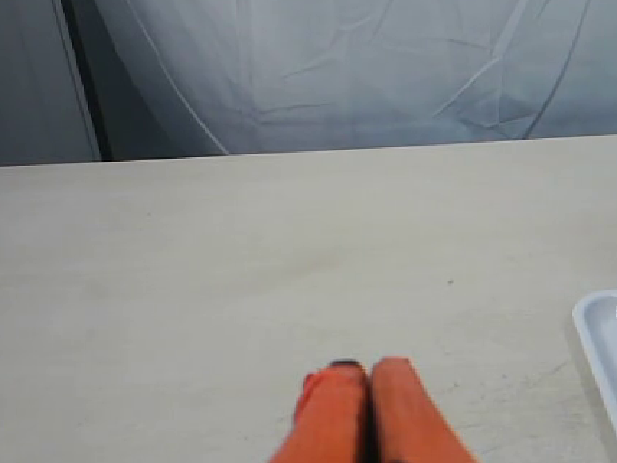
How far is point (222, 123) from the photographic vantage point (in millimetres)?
812

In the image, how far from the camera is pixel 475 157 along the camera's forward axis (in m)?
0.69

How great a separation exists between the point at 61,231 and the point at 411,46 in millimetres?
398

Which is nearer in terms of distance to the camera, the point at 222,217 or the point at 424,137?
the point at 222,217

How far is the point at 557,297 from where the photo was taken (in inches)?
18.85

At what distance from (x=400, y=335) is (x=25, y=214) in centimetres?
37.3

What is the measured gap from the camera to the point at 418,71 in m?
0.76

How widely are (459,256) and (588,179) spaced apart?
18.4 cm

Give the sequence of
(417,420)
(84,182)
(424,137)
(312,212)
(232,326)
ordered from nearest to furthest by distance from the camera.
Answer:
(417,420) → (232,326) → (312,212) → (84,182) → (424,137)

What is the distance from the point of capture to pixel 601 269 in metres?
0.51

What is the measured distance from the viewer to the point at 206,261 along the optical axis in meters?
0.56

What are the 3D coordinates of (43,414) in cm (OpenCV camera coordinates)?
(-15.0, 10.4, 42.0)

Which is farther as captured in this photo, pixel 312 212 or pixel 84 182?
pixel 84 182

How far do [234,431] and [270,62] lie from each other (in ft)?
1.55

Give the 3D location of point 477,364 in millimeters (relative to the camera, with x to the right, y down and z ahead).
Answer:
(103, 81, 425)

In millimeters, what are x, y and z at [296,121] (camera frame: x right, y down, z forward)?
(-14, -123, 798)

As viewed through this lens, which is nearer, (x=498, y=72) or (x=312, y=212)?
(x=312, y=212)

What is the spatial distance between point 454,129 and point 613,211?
0.25 m

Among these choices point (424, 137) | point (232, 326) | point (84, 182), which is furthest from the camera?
point (424, 137)

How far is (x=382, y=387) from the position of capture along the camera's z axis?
0.340 feet

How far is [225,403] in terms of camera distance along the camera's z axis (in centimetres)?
41.5

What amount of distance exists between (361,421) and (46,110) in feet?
2.79

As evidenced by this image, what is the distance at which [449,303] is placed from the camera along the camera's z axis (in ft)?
1.58
